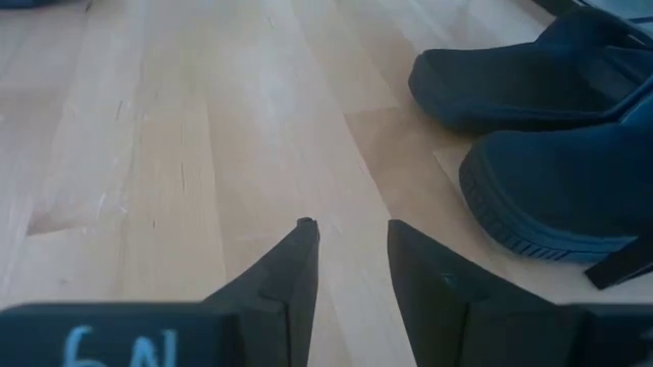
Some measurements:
Which one's nearer, the spot at pixel (433, 120) or the spot at pixel (250, 205)?
(A) the spot at pixel (250, 205) (B) the spot at pixel (433, 120)
-> A
Is the spot at pixel (206, 196) more distant from the camera than 10 centimetres?
(A) No (B) Yes
-> B
ok so the spot at pixel (229, 68) and the spot at pixel (468, 116), which one is further away from the camera in this shot
(A) the spot at pixel (229, 68) (B) the spot at pixel (468, 116)
-> A
Compute the depth of the spot at pixel (496, 72) in camera coordinates.
(A) 43.0 centimetres (B) 23.9 centimetres
-> B
does the spot at pixel (87, 205) exceed 40 centimetres in distance from the camera
(A) No (B) Yes
-> A
Based on this photo, what's the distance between the spot at pixel (468, 116) and the spot at pixel (496, 72)?
(A) 5.3 centimetres (B) 2.8 centimetres
-> A
